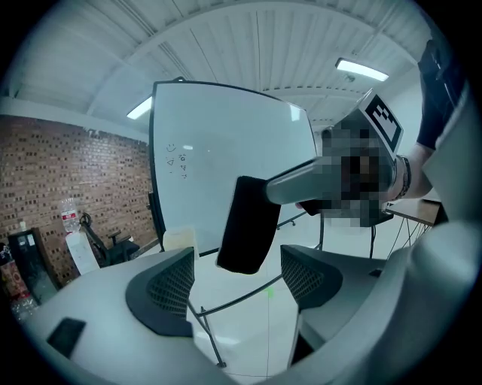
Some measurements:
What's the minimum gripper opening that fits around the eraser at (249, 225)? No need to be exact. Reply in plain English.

About 57mm across.

